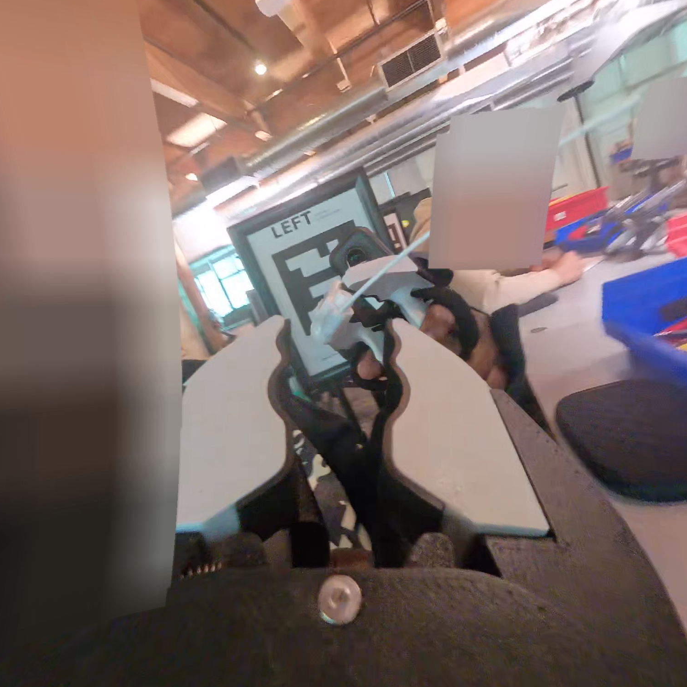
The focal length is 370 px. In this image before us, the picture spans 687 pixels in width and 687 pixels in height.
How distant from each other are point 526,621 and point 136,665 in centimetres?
4.9

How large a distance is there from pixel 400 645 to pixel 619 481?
0.365m

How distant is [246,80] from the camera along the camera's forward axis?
4163mm

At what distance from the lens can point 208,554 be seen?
0.203 feet

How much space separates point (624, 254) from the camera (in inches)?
42.77

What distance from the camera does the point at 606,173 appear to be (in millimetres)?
4705

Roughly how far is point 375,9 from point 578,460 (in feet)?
16.889

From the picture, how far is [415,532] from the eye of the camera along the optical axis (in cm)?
7.0

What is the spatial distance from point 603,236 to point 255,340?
149.0 centimetres

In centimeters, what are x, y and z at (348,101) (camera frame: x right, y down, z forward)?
(4.4, -277.8, 430.0)

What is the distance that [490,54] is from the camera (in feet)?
16.369

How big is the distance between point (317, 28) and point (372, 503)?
465.9 cm

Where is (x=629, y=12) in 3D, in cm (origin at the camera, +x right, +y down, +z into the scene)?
(347.4, -401.2, 457.9)

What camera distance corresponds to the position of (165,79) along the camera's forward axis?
332.4 centimetres

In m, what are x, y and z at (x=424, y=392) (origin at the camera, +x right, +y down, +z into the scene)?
(0.020, 0.013, 0.092)

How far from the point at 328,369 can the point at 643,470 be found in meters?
0.443

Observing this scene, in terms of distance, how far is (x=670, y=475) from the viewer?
299 millimetres

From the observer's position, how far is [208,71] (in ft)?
12.505
